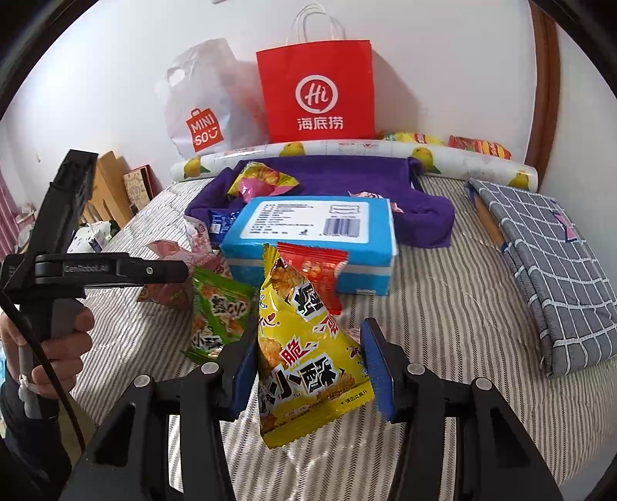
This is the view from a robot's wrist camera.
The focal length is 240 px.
closer to camera: the surface at (322, 318) or the surface at (387, 100)? the surface at (322, 318)
closer to camera: the surface at (433, 253) or the surface at (174, 341)? the surface at (174, 341)
closer to camera: the surface at (208, 282) or the surface at (423, 228)? the surface at (208, 282)
